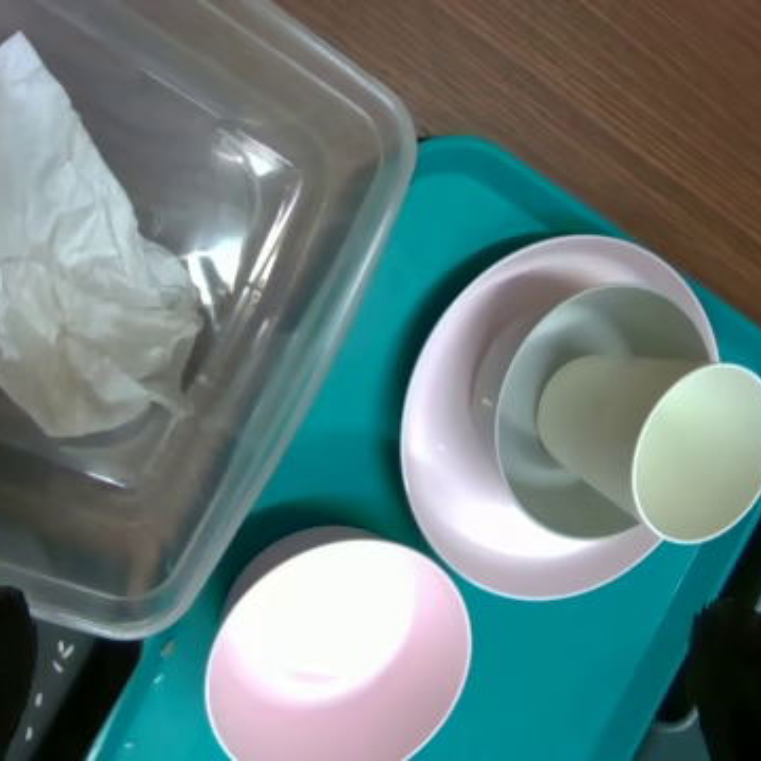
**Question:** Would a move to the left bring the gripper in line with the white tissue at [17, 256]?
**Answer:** Yes

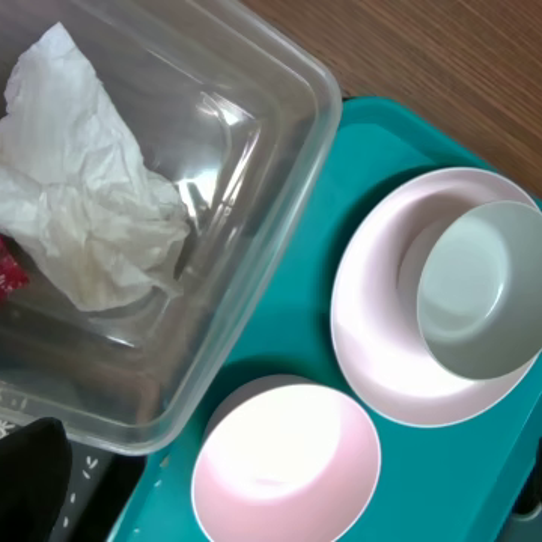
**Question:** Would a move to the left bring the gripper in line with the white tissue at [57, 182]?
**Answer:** Yes

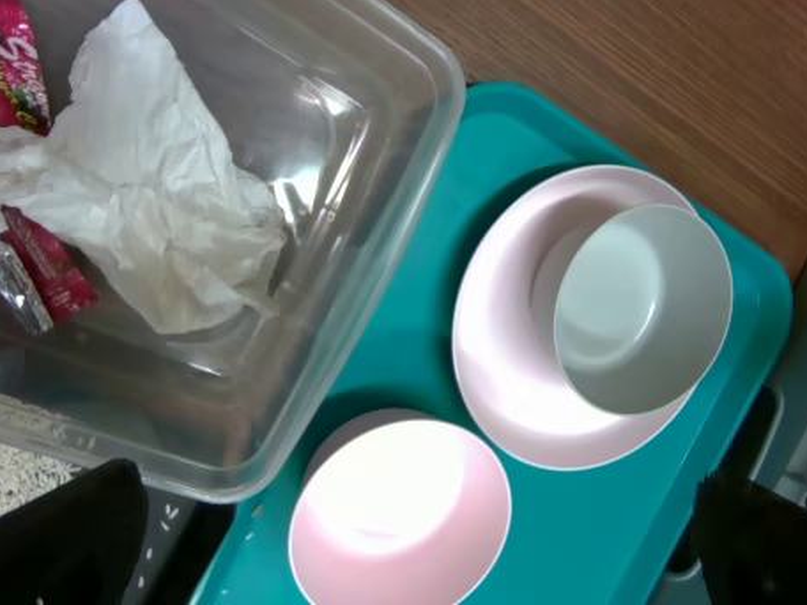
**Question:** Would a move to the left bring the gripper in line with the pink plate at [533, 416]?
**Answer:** No

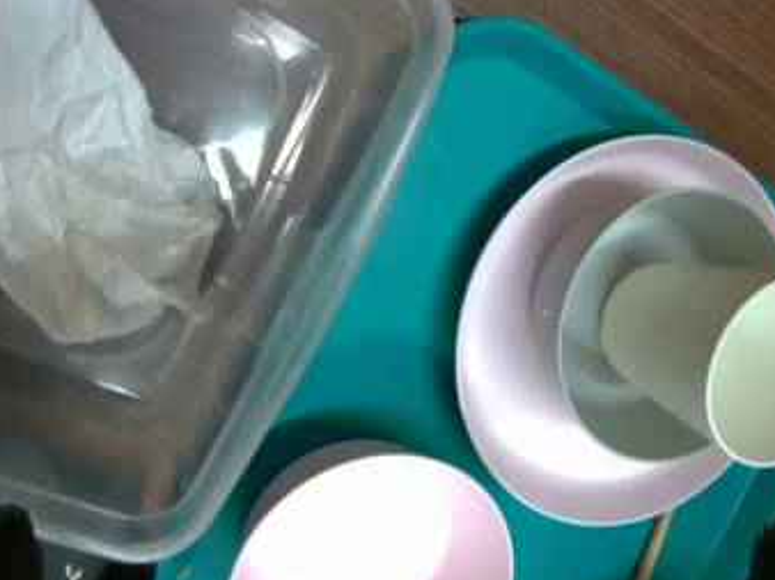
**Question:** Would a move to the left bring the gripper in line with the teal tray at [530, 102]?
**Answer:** No

